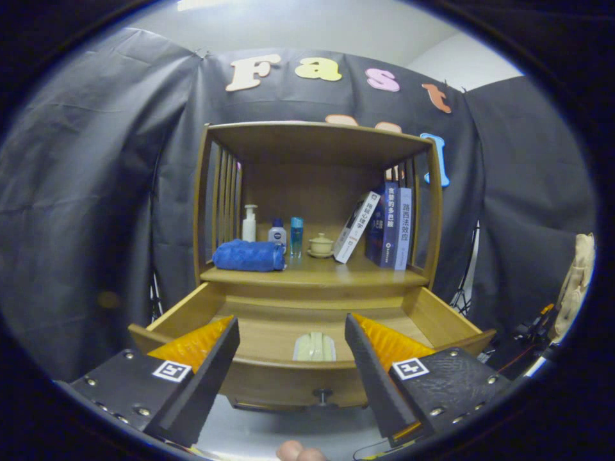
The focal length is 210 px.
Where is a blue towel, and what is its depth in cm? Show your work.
Position in the image: (240, 255)
Edges: (214, 253), (284, 257)
Size in pixels = sqrt((284 - 214)^2 + (257 - 253)^2) = 70 px
Real size ≈ 16.6 cm
Depth = focal length * real size / size in pixels = 210 * 16.6 / 70 = 49.8 cm
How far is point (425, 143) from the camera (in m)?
0.393
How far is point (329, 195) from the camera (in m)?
0.751
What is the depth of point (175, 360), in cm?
7.5
